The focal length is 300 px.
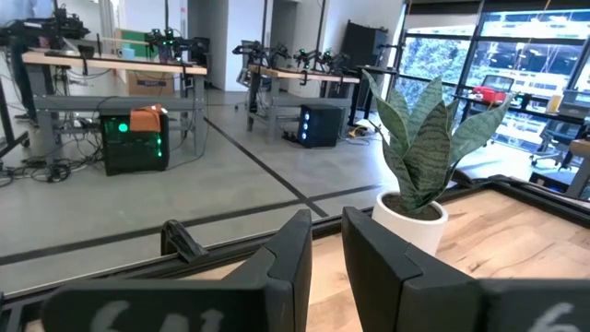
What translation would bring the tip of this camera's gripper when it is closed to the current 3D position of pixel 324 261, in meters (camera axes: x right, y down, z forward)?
(0.024, 0.103, 0.285)

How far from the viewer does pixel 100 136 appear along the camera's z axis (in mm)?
2573

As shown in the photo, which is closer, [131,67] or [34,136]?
[131,67]

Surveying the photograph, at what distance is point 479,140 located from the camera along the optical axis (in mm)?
351

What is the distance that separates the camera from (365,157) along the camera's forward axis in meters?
3.651

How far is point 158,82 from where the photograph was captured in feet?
10.218

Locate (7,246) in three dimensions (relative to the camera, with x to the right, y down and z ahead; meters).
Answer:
(-1.526, 0.408, 1.558)

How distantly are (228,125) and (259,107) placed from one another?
1.951 feet

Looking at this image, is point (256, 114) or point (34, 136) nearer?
point (34, 136)

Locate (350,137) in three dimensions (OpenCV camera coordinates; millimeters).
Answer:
(788, -466, 4475)

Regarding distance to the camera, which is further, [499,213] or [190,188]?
[190,188]

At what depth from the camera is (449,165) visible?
336mm

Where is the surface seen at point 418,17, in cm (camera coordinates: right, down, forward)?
(191.2, -242.2, 472.4)

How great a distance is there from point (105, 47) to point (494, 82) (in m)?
4.731

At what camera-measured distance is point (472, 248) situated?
1.541 feet

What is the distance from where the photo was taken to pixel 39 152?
2.557 m

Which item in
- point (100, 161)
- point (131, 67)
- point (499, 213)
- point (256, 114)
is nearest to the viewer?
point (499, 213)

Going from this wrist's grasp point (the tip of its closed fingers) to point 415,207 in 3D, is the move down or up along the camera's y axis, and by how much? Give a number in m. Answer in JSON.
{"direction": "down", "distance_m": 0.031}

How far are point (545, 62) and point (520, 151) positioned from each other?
1.158m

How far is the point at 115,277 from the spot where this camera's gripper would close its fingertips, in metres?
0.296

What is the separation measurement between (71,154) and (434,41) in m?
4.916

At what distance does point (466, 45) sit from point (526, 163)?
193.2cm

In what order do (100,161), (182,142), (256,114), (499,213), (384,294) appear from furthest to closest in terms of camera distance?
(256,114) > (182,142) > (100,161) > (499,213) > (384,294)

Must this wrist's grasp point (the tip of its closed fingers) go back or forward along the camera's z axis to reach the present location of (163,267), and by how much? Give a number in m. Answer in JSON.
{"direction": "forward", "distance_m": 0.216}

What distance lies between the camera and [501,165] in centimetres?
341.6

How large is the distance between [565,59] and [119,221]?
502.5cm

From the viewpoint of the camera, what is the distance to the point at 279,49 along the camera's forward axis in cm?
345.8
